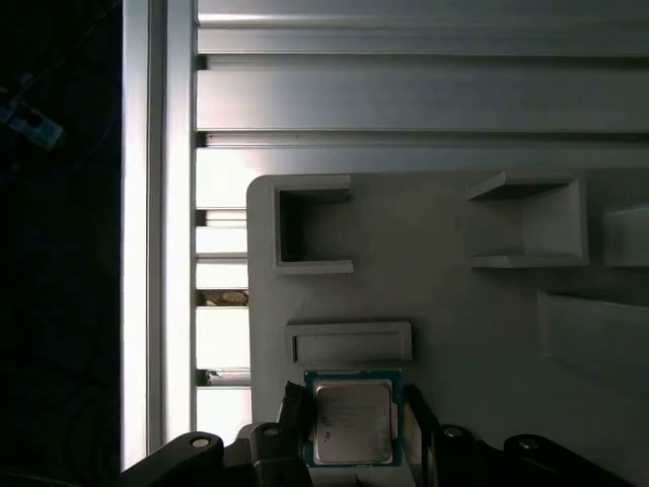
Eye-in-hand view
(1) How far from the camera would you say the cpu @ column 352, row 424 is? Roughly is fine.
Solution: 14 centimeters
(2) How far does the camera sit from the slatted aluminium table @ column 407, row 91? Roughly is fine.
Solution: 20 centimeters
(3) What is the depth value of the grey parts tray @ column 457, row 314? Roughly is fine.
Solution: 19 centimeters
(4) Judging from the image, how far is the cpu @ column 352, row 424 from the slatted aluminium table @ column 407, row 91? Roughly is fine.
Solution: 16 centimeters
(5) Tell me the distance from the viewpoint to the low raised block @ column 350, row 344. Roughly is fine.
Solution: 18 centimeters
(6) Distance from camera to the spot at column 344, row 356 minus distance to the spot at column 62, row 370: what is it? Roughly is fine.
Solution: -83 centimeters
